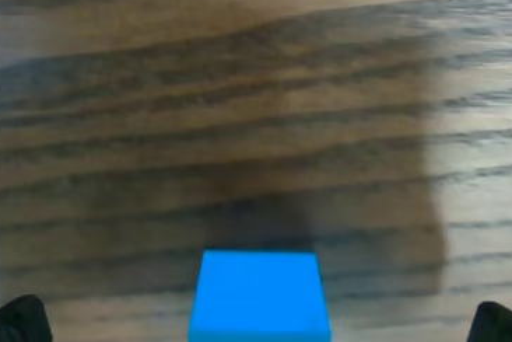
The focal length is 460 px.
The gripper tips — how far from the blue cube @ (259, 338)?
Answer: It's 1.8 cm.
